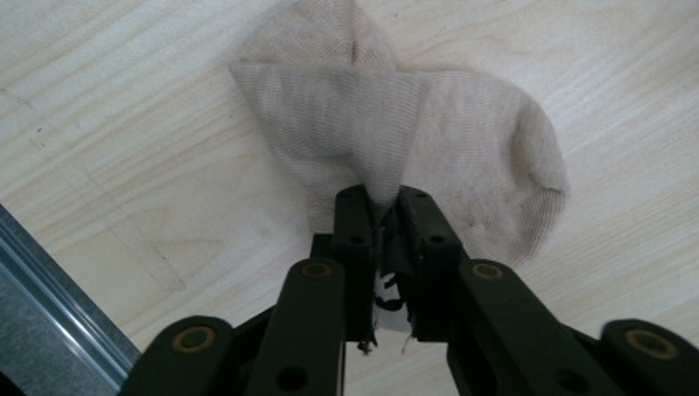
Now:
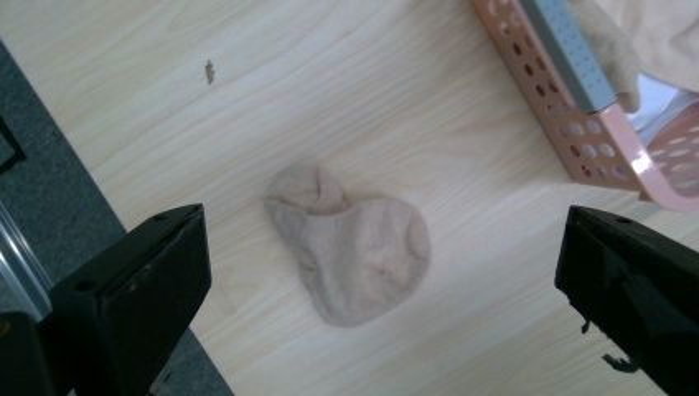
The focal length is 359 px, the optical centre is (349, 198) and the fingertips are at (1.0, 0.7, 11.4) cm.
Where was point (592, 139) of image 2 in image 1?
out of view
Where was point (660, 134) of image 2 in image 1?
out of view
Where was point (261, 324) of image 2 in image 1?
[232, 305]
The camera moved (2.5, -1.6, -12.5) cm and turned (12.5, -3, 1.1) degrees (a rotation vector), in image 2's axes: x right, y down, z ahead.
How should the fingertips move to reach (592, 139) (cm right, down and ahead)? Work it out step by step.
Match in image 1: out of view, so can't triangulate
Depth by eye ≈ 20.5 cm
Right of the camera = (x - centre x) × depth / focal length = (592 - 349) × 20.5 / 359 = 13.9 cm
Down from the camera = (y - centre y) × depth / focal length = (139 - 198) × 20.5 / 359 = -3.4 cm
From the fingertips = (right, down, depth) - fingertips = (13.9, -3.4, 20.5) - (1.0, 0.7, 11.4) = (12.9, -4.1, 9.1) cm
Would the fingertips close on that exact spot? no
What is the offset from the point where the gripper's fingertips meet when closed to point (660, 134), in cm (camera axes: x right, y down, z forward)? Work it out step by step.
Match in image 1: out of view, so can't triangulate
Depth by eye ≈ 24.1 cm
Right of the camera ≈ 21.1 cm
Down from the camera ≈ -4.3 cm
From the fingertips = (right, down, depth) - fingertips = (21.1, -4.3, 24.1) - (1.0, 0.7, 11.4) = (20.1, -5.0, 12.7) cm
Would the fingertips close on that exact spot? no
